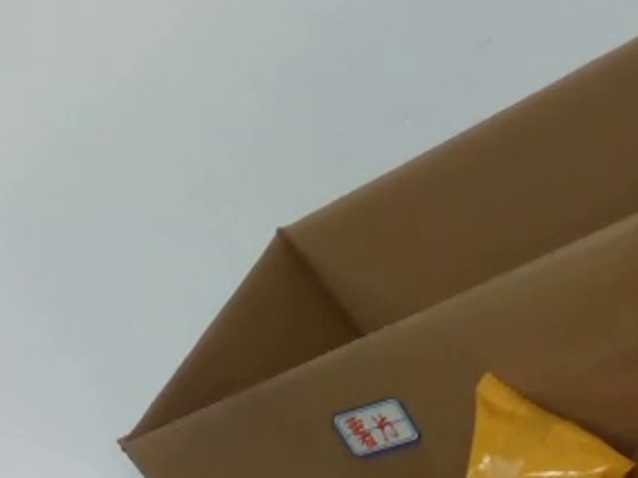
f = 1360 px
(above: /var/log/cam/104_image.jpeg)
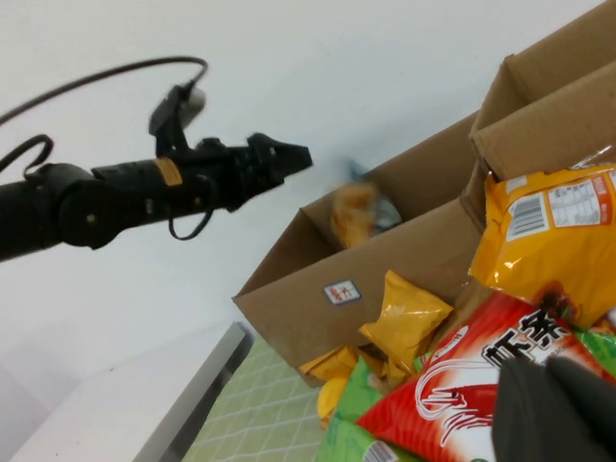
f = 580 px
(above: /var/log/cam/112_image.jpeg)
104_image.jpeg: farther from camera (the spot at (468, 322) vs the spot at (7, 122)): The spot at (7, 122).
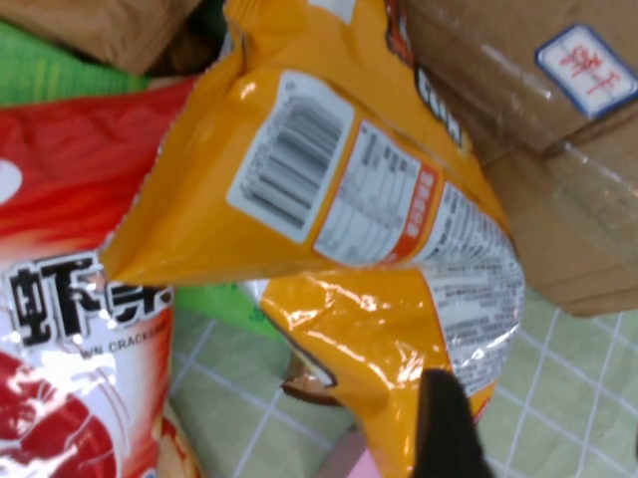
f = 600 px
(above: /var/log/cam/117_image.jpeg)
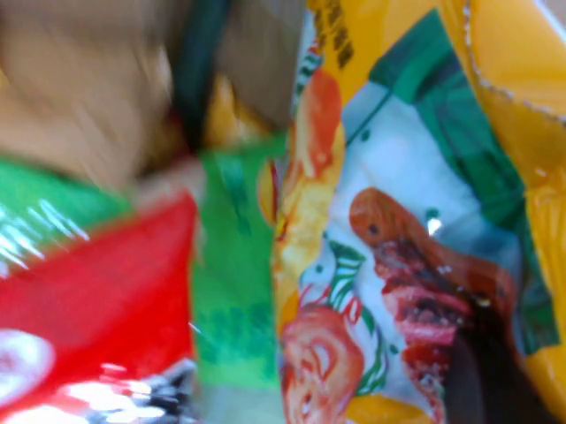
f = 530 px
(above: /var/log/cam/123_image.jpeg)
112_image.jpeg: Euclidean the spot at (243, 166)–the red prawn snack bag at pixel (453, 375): 28.3 centimeters.
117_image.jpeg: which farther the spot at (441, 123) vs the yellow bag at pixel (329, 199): The spot at (441, 123).
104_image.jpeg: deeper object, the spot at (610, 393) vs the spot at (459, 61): The spot at (459, 61).
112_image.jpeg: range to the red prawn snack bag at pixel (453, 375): 37.8 centimeters.
